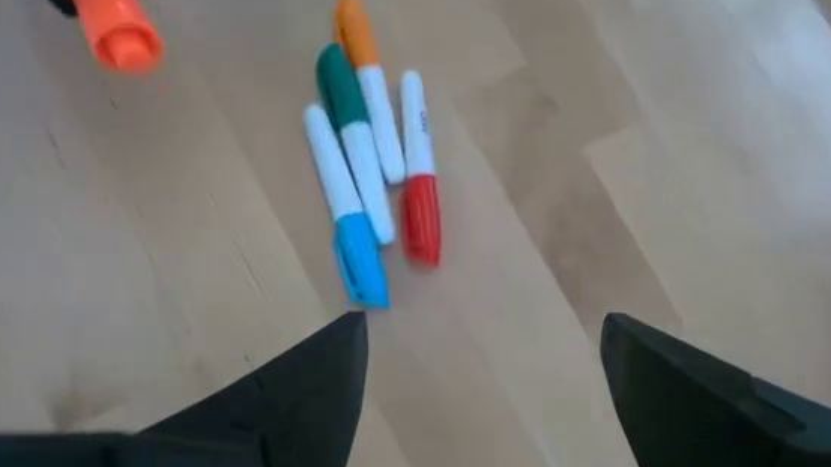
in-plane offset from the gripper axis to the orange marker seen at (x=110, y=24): Left by 9.9 centimeters, then up by 6.9 centimeters.
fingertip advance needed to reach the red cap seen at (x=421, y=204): 9.8 centimeters.
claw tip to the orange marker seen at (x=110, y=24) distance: 12.9 centimeters.
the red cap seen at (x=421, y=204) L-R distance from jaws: Left by 2.0 centimeters.
